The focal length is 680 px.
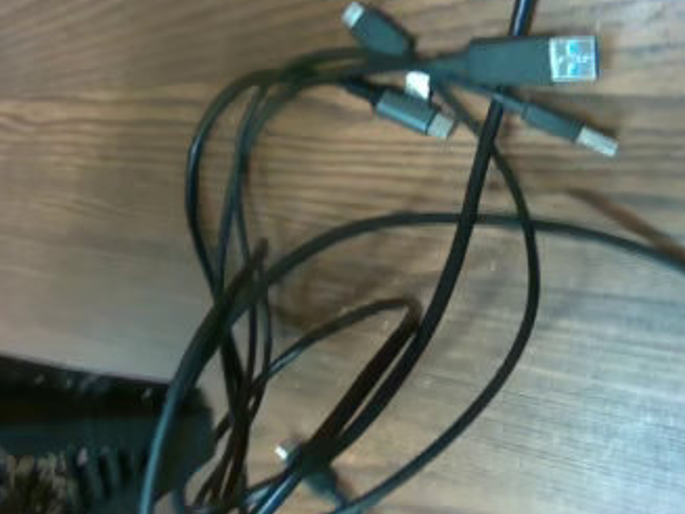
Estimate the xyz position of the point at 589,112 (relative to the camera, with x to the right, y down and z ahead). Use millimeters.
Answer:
(78, -45, 207)

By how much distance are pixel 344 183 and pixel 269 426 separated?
0.445 feet

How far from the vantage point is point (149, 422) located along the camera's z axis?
0.168 metres

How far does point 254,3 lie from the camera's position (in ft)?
0.872

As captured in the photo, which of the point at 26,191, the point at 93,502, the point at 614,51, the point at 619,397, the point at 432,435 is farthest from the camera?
the point at 26,191

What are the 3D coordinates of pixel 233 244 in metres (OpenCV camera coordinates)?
(-0.048, -0.006, 0.311)

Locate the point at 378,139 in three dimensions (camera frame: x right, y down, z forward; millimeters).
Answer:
(14, -44, 253)

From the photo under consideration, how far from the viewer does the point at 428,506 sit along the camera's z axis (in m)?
0.294

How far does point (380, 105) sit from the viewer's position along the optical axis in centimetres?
23.8

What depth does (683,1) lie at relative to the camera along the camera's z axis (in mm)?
183

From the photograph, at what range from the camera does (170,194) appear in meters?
0.325

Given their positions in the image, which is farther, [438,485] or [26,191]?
[26,191]

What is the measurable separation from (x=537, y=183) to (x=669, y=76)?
53 millimetres

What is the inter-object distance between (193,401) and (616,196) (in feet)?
0.462

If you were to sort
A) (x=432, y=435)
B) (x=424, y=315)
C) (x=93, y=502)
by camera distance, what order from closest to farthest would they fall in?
1. (x=93, y=502)
2. (x=424, y=315)
3. (x=432, y=435)

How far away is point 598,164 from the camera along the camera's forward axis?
21.0cm

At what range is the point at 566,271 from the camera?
0.227m

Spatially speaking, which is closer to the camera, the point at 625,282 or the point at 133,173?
the point at 625,282

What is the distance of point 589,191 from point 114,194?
23.6 cm

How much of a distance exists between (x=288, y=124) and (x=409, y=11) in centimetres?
7.0

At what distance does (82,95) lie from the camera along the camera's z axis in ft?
1.115

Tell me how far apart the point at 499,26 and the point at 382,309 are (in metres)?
0.118

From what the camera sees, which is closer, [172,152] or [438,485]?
[438,485]
